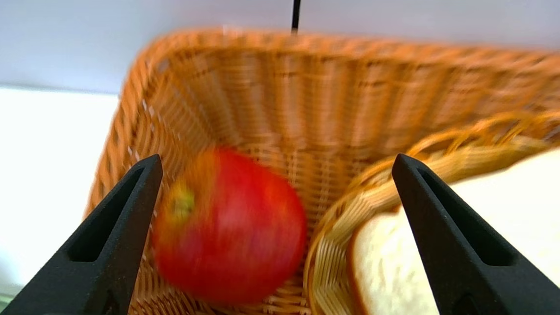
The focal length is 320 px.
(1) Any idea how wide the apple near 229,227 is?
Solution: 73mm
